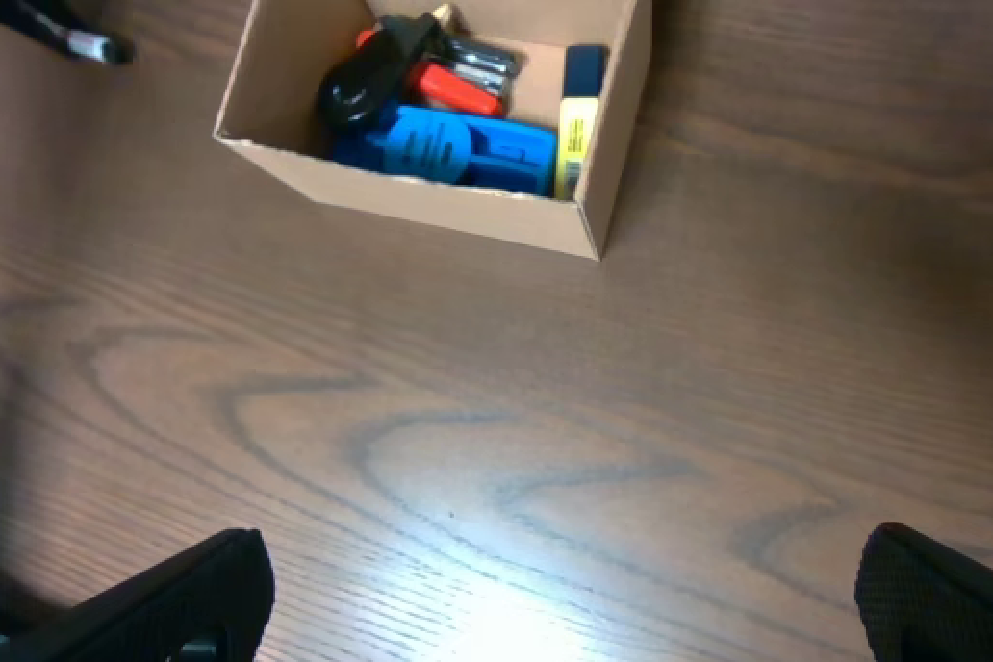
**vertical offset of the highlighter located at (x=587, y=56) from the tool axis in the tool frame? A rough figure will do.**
Just 3 inches up.

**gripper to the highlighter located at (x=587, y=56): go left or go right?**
right

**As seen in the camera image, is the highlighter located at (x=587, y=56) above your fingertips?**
Yes.

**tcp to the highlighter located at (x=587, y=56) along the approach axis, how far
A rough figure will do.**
Approx. 13 inches.

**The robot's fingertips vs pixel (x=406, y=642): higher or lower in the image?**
In the image, the robot's fingertips appear higher than pixel (x=406, y=642).

